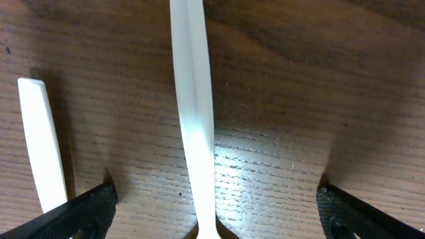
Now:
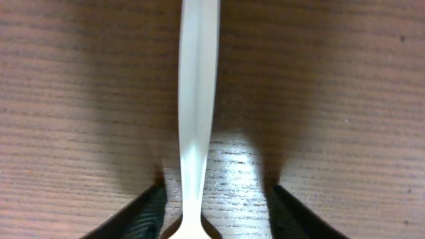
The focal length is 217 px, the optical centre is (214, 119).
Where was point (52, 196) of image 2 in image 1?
out of view
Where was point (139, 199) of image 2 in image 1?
on the gripper
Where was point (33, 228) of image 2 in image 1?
out of view
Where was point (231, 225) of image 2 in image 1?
out of view
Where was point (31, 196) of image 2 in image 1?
out of view
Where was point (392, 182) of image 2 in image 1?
out of view
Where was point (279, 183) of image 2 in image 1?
on the gripper
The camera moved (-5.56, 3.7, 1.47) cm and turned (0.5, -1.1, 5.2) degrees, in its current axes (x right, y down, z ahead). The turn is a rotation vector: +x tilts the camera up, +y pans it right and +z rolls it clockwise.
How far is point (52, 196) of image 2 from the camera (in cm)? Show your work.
Same point in image 1: out of view, so can't triangulate
Estimated depth ≈ 9.5 cm
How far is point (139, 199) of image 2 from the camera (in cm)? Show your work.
Same point in image 1: it moves with the camera, so can't triangulate
Estimated depth ≈ 7.6 cm
